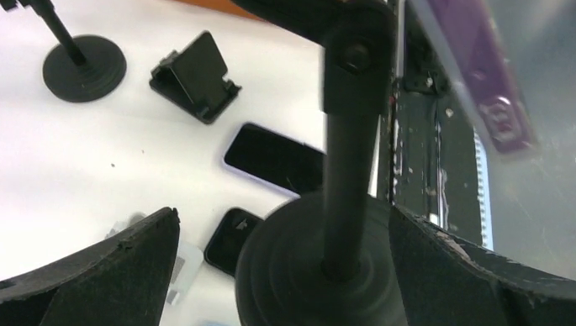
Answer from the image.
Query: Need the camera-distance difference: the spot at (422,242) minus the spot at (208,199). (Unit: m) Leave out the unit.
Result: -0.345
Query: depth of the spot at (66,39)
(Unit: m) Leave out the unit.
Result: 0.465
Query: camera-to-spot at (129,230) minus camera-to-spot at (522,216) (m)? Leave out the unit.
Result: -0.350
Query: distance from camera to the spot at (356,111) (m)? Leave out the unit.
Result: 0.096
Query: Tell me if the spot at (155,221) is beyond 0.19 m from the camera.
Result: No
